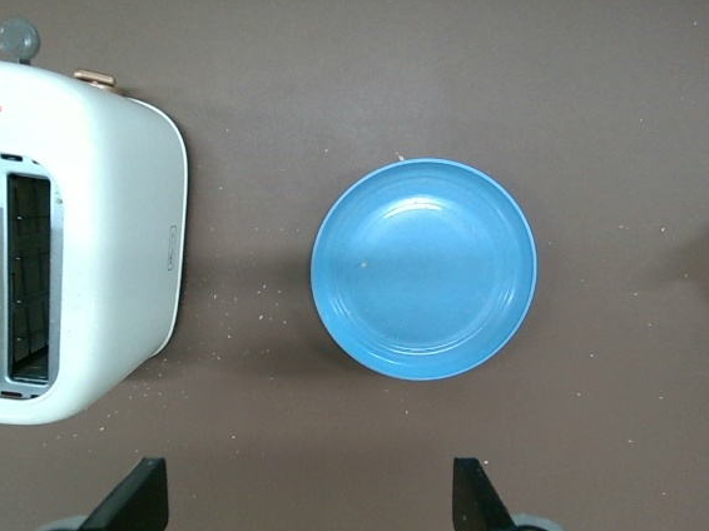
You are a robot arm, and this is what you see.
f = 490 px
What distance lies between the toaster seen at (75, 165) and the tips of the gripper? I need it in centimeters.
Looks like 22 centimetres.
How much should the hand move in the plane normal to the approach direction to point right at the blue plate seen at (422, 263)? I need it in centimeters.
To line the gripper up with the blue plate seen at (422, 263) in its own frame, it should move 8 centimetres right and 6 centimetres up.
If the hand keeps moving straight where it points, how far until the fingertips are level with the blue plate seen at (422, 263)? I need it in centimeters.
The blue plate seen at (422, 263) is 29 centimetres ahead.
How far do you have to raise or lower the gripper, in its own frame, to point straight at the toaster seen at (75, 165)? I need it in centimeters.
In gripper coordinates, the vertical correction needed to align with the toaster seen at (75, 165) is 12 centimetres up.
